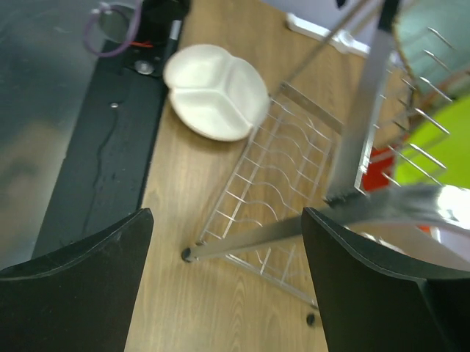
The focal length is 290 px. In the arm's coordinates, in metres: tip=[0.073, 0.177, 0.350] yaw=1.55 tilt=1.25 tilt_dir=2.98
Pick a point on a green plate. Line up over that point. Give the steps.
Green plate: at (451, 150)
Going straight down, the gripper lands at: (146, 259)
Gap right in the picture ≈ 0.177 m
Gap up in the picture ≈ 0.060 m
Picture right, in the arm's axes = (cos(yaw), sin(yaw)) = (cos(1.55), sin(1.55)) = (0.021, 1.000)
Picture up, in the arm's axes = (-sin(yaw), cos(yaw)) = (-1.000, 0.021)
Move = gap right × picture right + gap up × picture up = 0.177 × (0.021, 1.000) + 0.060 × (-1.000, 0.021) = (-0.056, 0.178) m
New position = tip + move = (0.073, 0.177) + (-0.056, 0.178) = (0.017, 0.355) m
Length of the move = √((-0.056)² + 0.178²) = 0.187 m
Lined up already (within 0.02 m)? 0.187 ≥ 0.02, so no
